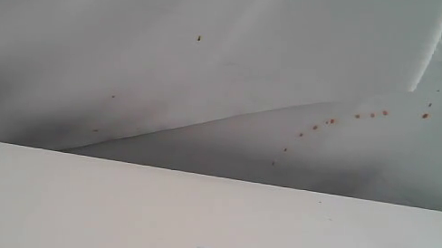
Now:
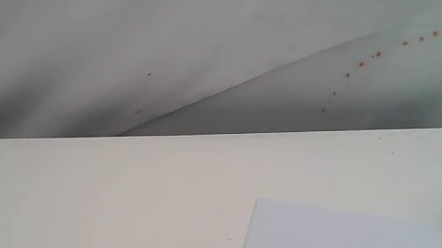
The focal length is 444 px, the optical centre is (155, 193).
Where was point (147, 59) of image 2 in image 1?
[113, 82]
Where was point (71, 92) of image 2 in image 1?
[29, 99]
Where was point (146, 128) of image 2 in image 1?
[101, 147]
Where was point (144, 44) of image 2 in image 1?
[113, 67]
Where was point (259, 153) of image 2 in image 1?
[207, 198]
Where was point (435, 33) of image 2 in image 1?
[385, 113]
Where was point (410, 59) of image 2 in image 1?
[359, 131]
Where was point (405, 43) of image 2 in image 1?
[357, 116]
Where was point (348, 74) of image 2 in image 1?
[301, 134]
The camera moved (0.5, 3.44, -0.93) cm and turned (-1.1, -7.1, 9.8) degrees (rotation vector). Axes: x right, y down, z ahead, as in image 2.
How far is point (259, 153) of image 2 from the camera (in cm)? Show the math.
Match in image 1: (207, 198)
Lens distortion: small
Without the rotation = (207, 198) rotated by (1.1, 7.1, -9.8) degrees = (263, 176)
Parallax in y = 176 - 153 = 23 px
Pixels from centre = 176 - 193 = -17 px
Depth = (focal length · move down - pixels from centre · move ahead) / parallax = (444 · 3.44 - (-17) · (-0.93)) / 23 = (1527.36 - 15.81) / 23 = 1511.55 / 23 = 65.7 cm
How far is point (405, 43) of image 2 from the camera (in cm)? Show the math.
Match in image 1: (357, 116)
Lens distortion: small
Without the rotation = (357, 116) rotated by (1.1, 7.1, -9.8) degrees = (410, 61)
Parallax in y = 61 - 43 = 18 px
Pixels from centre = 61 - 193 = -132 px
Depth = (focal length · move down - pixels from centre · move ahead) / parallax = (444 · 3.44 - (-132) · (-0.93)) / 18 = (1527.36 - 122.76) / 18 = 1404.6 / 18 = 78.0 cm
